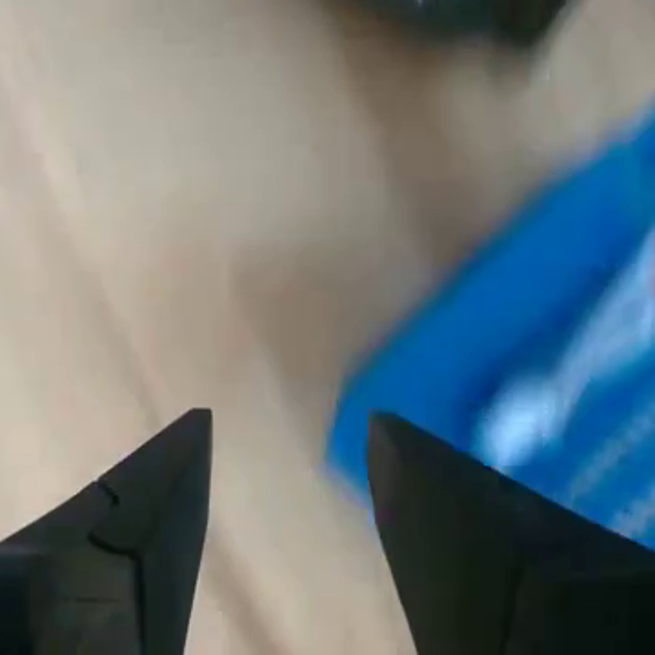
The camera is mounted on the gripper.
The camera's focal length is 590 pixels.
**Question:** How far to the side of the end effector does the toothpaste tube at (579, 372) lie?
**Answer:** 10.8 centimeters to the right.

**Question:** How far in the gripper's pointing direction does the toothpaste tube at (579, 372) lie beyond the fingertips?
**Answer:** About 9.6 centimeters.

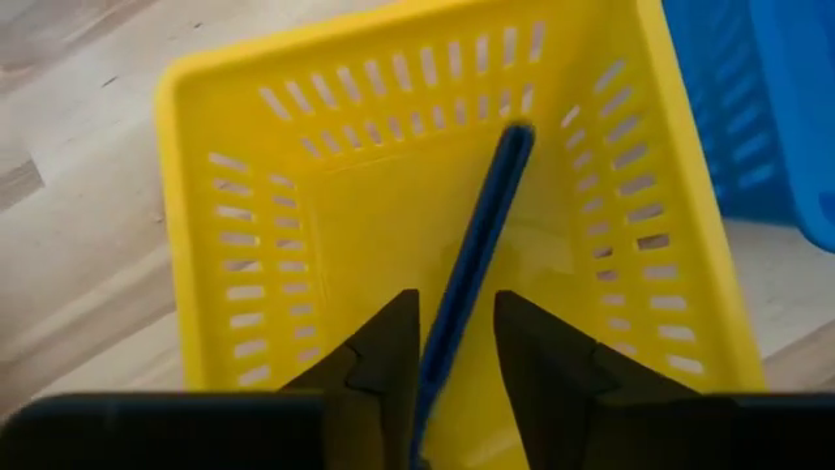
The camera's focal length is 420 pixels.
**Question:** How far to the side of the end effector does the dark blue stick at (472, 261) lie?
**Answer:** 0.6 centimeters to the right.

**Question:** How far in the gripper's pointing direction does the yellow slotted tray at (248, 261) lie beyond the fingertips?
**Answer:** About 1.2 centimeters.

